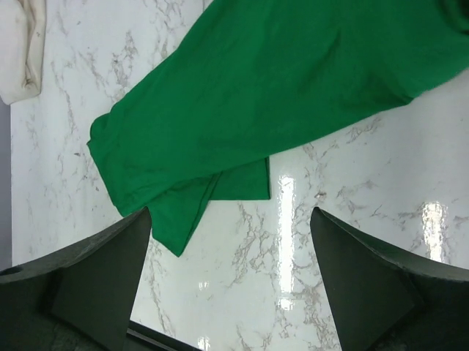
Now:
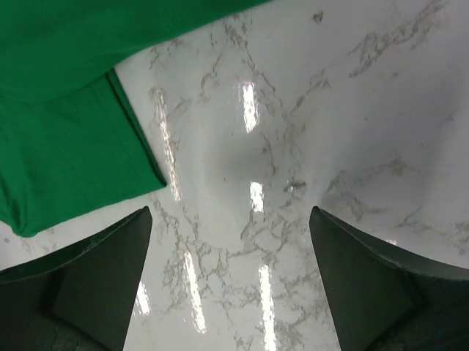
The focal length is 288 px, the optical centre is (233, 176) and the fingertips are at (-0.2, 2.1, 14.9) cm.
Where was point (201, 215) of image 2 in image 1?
[267, 213]
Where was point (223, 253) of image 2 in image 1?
[276, 237]
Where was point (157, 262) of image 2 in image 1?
[232, 246]
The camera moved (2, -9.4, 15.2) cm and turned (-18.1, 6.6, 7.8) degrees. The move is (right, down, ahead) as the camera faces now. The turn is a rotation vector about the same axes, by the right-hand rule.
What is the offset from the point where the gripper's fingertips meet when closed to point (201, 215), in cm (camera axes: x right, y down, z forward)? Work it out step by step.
Same point in image 1: (267, 213)
Lens distortion: small
Corrected for the turn = (267, 213) rotated by (18.1, -6.6, -7.8) degrees = (232, 119)
Shift in y = 119 - 215 = -96 px
Pixels from centre = 119 - 176 = -57 px
Depth = (focal length × move down - pixels from centre × move ahead) / shift = (288 × (-9.4) - (-57) × 15.2) / (-96) = (-2707.2 - (-866.4)) / (-96) = -1840.8 / (-96) = 19.2 cm
Right of the camera = (x - centre x) × depth / focal length = (201 - 233) × 19.2 / 288 = -2.1 cm
Down from the camera = (y - centre y) × depth / focal length = (215 - 176) × 19.2 / 288 = 2.6 cm
Offset = (right, down, depth) - fingertips = (-2.1, 2.6, 19.2) - (-0.2, 2.1, 14.9) = (-1.9, 0.5, 4.3) cm
If I closed now, would that point be between the fingertips? no
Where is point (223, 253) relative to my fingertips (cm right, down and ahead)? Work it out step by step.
Same point in image 1: (276, 237)
Lens distortion: small
Corrected for the turn = (276, 237) rotated by (18.1, -6.6, -7.8) degrees = (244, 141)
Shift in y = 141 - 253 = -112 px
Pixels from centre = 141 - 176 = -35 px
Depth = (focal length × move down - pixels from centre × move ahead) / shift = (288 × (-9.4) - (-35) × 15.2) / (-112) = (-2707.2 - (-532)) / (-112) = -2175.2 / (-112) = 19.4 cm
Right of the camera = (x - centre x) × depth / focal length = (223 - 233) × 19.4 / 288 = -0.7 cm
Down from the camera = (y - centre y) × depth / focal length = (253 - 176) × 19.4 / 288 = 5.2 cm
Offset = (right, down, depth) - fingertips = (-0.7, 5.2, 19.4) - (-0.2, 2.1, 14.9) = (-0.5, 3.1, 4.5) cm
If I closed now, would that point be between the fingertips? no
